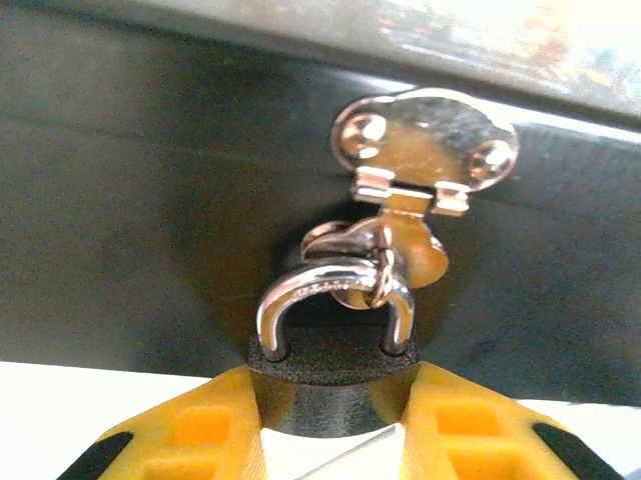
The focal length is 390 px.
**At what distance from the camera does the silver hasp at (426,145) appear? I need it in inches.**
about 2 inches

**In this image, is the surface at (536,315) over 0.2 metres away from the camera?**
no

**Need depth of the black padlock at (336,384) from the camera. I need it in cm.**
about 7 centimetres

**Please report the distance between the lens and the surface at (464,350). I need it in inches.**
about 4 inches

